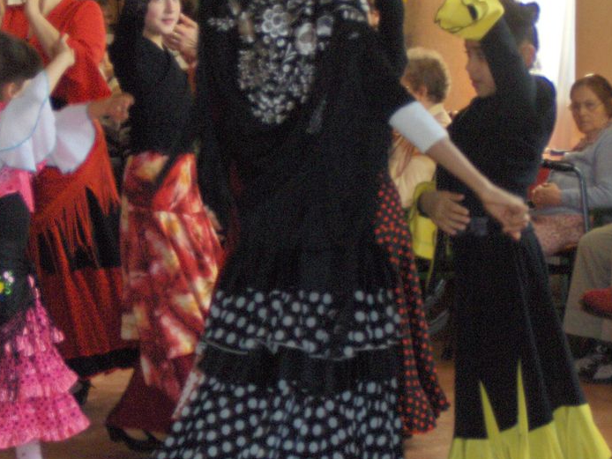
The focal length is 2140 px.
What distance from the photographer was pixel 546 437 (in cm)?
437

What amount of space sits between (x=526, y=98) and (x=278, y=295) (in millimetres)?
645

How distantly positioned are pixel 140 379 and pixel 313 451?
87.0 inches

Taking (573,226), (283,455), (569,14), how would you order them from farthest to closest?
(569,14)
(573,226)
(283,455)

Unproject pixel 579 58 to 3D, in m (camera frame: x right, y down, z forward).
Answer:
(1.49, -0.93, 11.66)

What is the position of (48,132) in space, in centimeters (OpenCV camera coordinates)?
(-66, -25, 546)

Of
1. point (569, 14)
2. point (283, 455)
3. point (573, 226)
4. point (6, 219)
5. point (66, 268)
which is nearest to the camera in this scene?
point (283, 455)

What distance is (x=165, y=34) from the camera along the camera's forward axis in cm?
612

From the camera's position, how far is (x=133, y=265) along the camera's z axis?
623 centimetres

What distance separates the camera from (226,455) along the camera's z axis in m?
4.18

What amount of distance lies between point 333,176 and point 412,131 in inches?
7.7

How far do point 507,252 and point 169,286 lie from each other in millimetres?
1902

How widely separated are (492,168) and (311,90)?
554mm

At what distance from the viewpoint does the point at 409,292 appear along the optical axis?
5881mm

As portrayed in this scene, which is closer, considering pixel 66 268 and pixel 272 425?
pixel 272 425

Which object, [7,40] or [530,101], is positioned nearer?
[530,101]

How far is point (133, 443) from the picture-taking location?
258 inches

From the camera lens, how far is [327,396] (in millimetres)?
4189

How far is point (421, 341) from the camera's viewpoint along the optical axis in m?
5.90

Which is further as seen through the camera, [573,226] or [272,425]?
[573,226]

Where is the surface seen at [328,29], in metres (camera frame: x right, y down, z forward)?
(0.04, -0.38, 4.06)

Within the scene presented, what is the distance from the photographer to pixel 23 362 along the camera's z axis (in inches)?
214

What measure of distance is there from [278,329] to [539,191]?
5.15m
